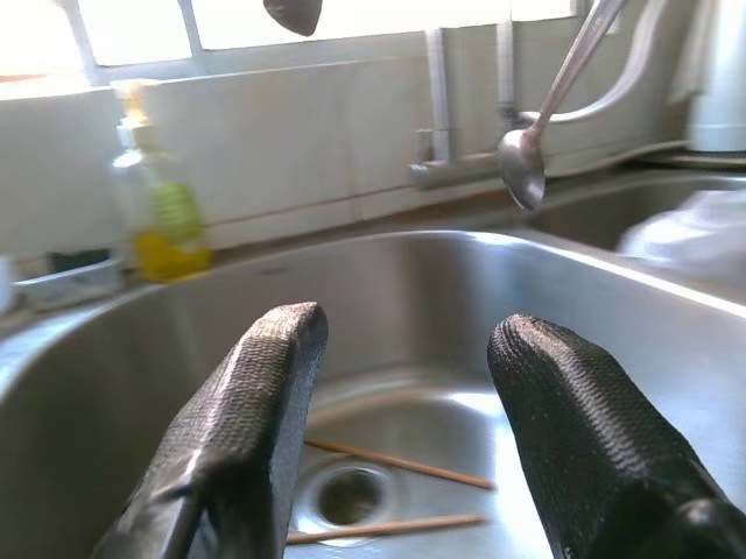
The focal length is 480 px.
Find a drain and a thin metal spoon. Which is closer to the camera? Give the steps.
Drain: at (351, 495), depth ≈ 44.4 cm
Thin metal spoon: at (519, 148), depth ≈ 48.9 cm
Compare the depths: 44.4 < 48.9
Closer to the camera: drain
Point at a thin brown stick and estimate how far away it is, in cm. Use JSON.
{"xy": [408, 465], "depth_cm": 46.0}
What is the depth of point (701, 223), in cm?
31.3
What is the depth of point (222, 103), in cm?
48.8
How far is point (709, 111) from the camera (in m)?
0.62
